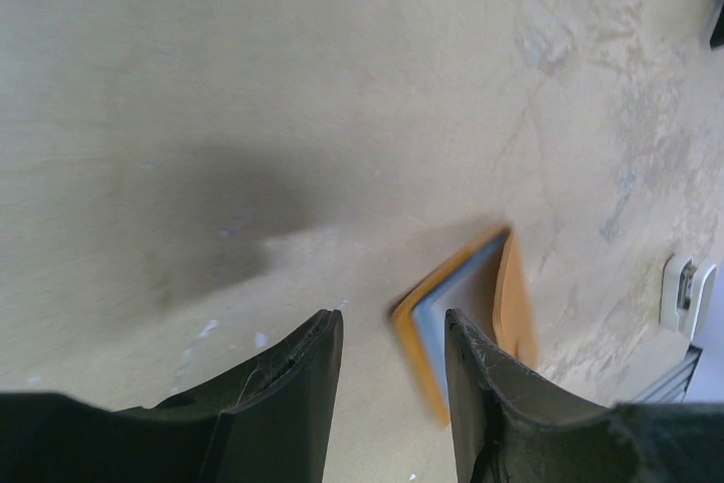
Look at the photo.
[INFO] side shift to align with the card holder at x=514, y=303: 69mm to the right
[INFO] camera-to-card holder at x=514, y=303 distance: 268mm
